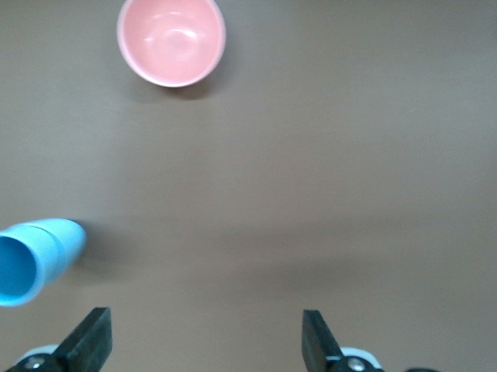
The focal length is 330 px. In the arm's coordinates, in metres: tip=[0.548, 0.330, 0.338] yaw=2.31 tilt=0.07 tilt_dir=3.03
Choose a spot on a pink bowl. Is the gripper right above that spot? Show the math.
Pink bowl: at (171, 36)
Where the gripper would land: (210, 223)
Gap right in the picture ≈ -0.052 m
Gap up in the picture ≈ 0.277 m
Picture right, in the arm's axes = (cos(yaw), sin(yaw)) = (cos(2.31), sin(2.31)) = (-0.674, 0.739)
Picture up, in the arm's axes = (-sin(yaw), cos(yaw)) = (-0.739, -0.674)
Move = gap right × picture right + gap up × picture up = -0.052 × (-0.674, 0.739) + 0.277 × (-0.739, -0.674) = (-0.170, -0.225) m
New position = tip + move = (0.548, 0.330) + (-0.170, -0.225) = (0.378, 0.105) m
Length of the move = √((-0.170)² + (-0.225)²) = 0.282 m
Lined up (within 0.02 m)? 0.282 ≥ 0.02, so no
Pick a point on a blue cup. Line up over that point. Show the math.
Blue cup: at (9, 263)
Where the gripper would land: (210, 223)
Gap right in the picture ≈ -0.242 m
Gap up in the picture ≈ -0.027 m
Picture right, in the arm's axes = (cos(yaw), sin(yaw)) = (cos(2.31), sin(2.31)) = (-0.674, 0.739)
Picture up, in the arm's axes = (-sin(yaw), cos(yaw)) = (-0.739, -0.674)
Move = gap right × picture right + gap up × picture up = -0.242 × (-0.674, 0.739) + (-0.027) × (-0.739, -0.674) = (0.183, -0.161) m
New position = tip + move = (0.548, 0.330) + (0.183, -0.161) = (0.731, 0.169) m
Length of the move = √(0.183² + (-0.161)²) = 0.244 m
Lined up before the move (within 0.02 m)? 0.244 ≥ 0.02, so no
